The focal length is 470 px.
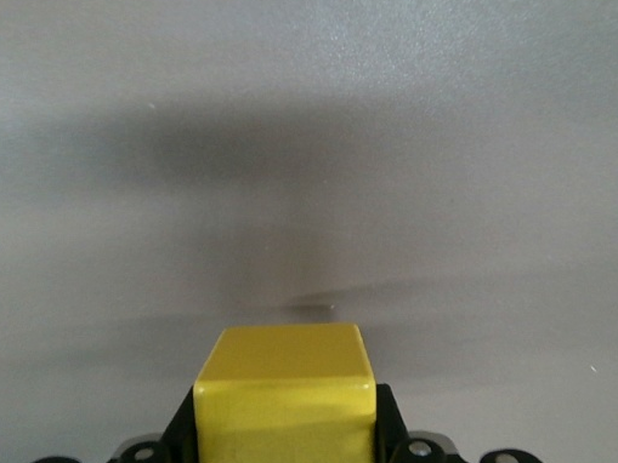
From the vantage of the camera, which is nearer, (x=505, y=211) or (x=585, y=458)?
(x=505, y=211)

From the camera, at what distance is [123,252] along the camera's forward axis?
0.626 feet

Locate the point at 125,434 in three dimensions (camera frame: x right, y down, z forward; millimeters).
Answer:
(-84, 94, 217)

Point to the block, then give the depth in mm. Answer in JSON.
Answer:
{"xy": [283, 434], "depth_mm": 128}

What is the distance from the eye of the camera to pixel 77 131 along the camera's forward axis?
0.18 metres

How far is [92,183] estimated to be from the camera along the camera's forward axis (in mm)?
183

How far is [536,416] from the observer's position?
0.21m

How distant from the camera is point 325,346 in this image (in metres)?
0.15

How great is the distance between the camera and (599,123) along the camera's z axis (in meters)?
0.17

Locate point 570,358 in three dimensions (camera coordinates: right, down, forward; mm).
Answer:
(113, 55, 198)

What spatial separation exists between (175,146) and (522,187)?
0.436 ft

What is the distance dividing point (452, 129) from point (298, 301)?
0.09 meters

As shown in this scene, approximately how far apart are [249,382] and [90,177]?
10.6 cm

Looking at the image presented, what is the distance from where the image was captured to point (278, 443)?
0.420ft

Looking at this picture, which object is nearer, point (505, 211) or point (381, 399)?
point (381, 399)

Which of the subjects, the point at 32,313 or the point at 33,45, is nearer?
the point at 33,45

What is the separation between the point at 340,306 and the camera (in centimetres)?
19.4

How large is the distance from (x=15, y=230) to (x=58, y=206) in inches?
0.86
